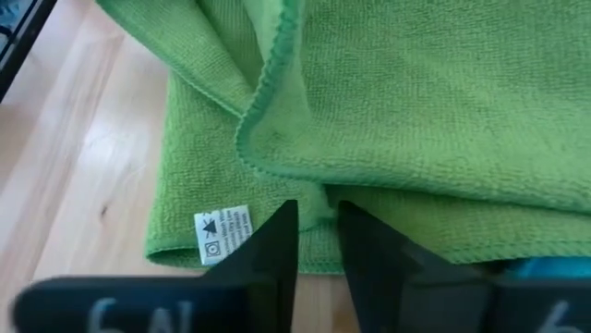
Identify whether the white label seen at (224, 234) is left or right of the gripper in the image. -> left
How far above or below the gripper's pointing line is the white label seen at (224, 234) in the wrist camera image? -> down by 0.3 inches
